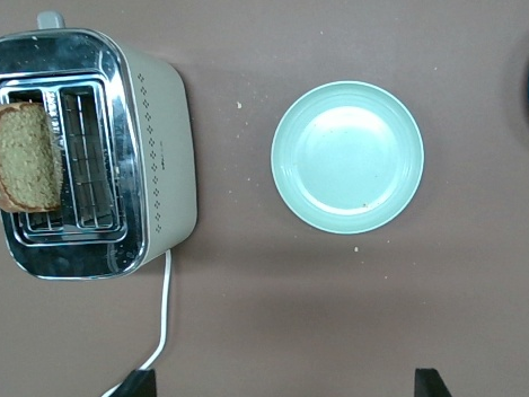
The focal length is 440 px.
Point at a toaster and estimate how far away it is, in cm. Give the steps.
Pixel: (114, 100)
Endpoints: (71, 29), (114, 275)
Apparent size = sqrt((114 - 71)^2 + (275 - 29)^2) = 250 px
Physical size: about 24.3 cm
Depth = focal length * physical size / apparent size = 440 * 24.3 / 250 = 42.8 cm
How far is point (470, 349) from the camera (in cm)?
62.9
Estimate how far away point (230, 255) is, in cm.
62.5
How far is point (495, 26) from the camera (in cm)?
56.0
